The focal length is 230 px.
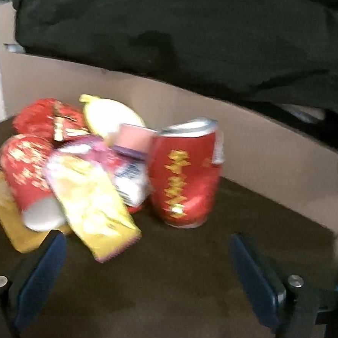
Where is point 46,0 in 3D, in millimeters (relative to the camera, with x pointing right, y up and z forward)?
(-229, 330, 321)

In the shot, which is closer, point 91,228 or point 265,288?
point 265,288

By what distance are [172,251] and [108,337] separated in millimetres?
102

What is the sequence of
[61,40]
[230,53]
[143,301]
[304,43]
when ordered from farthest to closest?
[61,40]
[230,53]
[304,43]
[143,301]

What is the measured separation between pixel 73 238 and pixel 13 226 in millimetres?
66

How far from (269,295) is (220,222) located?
0.19m

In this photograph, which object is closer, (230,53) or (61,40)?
(230,53)

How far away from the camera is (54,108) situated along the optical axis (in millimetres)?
287

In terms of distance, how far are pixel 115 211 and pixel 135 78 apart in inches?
8.73

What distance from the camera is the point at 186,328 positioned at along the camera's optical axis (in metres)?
0.15

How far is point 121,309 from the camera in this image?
160 millimetres

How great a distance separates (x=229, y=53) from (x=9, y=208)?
30.3cm

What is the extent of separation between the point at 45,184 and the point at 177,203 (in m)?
0.12

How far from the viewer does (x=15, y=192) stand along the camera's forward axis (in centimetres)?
17.9

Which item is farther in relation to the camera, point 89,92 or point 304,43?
point 89,92

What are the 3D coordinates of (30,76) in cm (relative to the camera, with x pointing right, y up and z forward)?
(-33.8, 23.0, 47.5)

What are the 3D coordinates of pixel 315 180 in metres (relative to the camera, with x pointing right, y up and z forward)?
(0.189, -0.015, 0.259)

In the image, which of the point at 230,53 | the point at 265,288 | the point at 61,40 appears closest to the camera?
the point at 265,288

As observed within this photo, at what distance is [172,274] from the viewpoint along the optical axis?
19.6cm

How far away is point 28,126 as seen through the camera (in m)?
0.27

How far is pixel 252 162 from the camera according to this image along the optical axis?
11.72 inches

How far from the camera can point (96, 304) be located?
15.9 centimetres

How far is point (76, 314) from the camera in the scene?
148 mm
